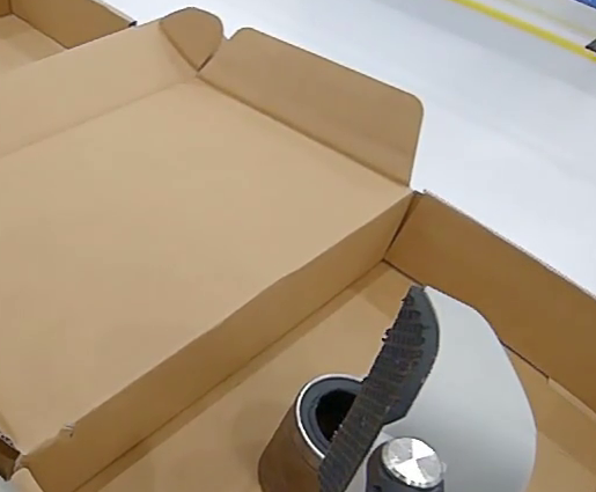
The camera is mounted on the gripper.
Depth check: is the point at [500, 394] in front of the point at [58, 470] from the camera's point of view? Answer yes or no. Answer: yes
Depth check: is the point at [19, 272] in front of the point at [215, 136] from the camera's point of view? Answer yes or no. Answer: yes
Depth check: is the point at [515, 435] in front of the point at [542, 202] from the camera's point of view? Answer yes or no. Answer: yes
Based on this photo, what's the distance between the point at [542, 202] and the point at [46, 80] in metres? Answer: 1.662
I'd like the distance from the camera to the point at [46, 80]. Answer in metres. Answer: 0.410
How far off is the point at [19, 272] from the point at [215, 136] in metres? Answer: 0.191
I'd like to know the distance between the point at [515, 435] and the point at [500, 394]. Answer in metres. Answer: 0.006
